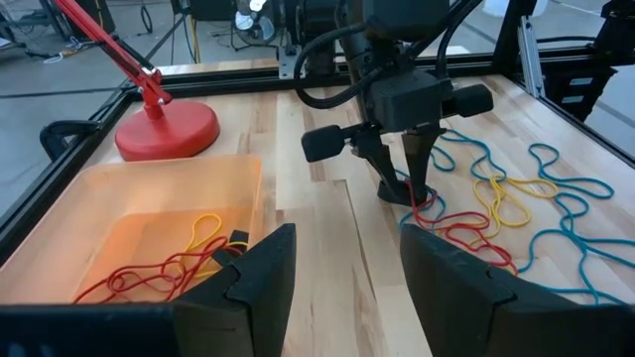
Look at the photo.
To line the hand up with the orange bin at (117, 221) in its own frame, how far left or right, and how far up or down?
Left by 238 mm, down by 109 mm
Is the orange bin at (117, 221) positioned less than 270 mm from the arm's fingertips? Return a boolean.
False
